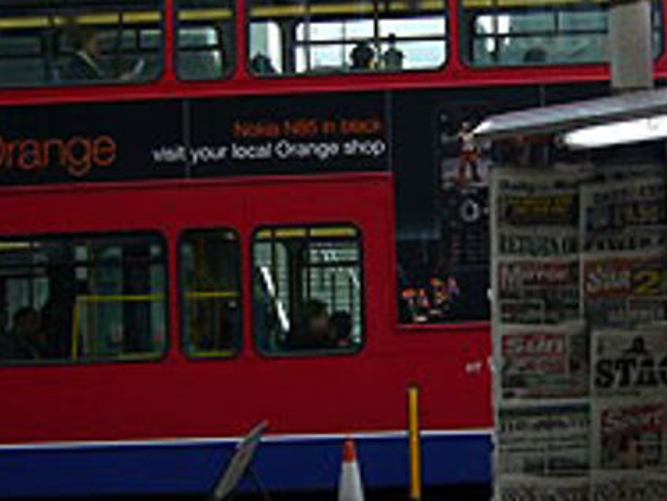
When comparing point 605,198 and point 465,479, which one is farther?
point 465,479

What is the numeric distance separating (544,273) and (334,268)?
628 centimetres

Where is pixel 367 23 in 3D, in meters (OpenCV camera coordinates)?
(0.27, -1.78, 11.77)

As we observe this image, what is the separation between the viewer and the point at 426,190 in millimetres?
11590

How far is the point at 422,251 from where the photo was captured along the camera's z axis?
11580 millimetres

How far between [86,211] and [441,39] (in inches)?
121

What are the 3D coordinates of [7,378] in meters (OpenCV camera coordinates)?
(-2.54, 1.00, 12.15)

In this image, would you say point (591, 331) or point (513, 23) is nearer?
point (591, 331)

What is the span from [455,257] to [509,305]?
19.9 ft

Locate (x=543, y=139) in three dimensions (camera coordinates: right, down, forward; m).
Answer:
(0.77, -0.40, 5.46)

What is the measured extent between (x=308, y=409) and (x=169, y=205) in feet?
6.29

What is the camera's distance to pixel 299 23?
11870 millimetres

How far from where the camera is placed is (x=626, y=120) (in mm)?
4512

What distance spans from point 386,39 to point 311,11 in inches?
25.0

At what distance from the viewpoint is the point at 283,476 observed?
11.8 m

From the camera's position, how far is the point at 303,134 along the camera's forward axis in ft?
38.4

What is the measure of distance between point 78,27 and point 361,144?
245 centimetres

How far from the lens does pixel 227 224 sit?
1186 centimetres

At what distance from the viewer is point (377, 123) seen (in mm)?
11634

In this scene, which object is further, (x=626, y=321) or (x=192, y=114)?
(x=192, y=114)

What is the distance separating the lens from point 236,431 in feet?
38.8
